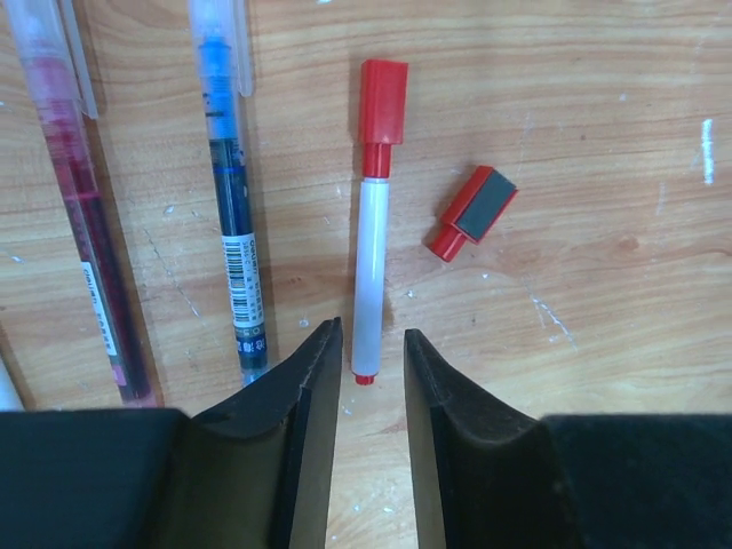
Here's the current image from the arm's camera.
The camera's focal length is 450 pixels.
**i need the depth for the point at (323, 112)**
139 millimetres.

**How far into the scene is the point at (349, 215), counting from the camera?**
150 millimetres.

**How far from the camera would you say the point at (328, 370) is?**
114 millimetres.

**Camera-to-point at (337, 176) range?**
145 millimetres.

**Compare the depth of the point at (707, 205) and the point at (324, 486). Which is farther?**
The point at (707, 205).

**Give me the depth of the point at (533, 287).**
174 millimetres.

**Measure the straight-line distance from the point at (328, 370) to the point at (533, 287).**
97 millimetres.

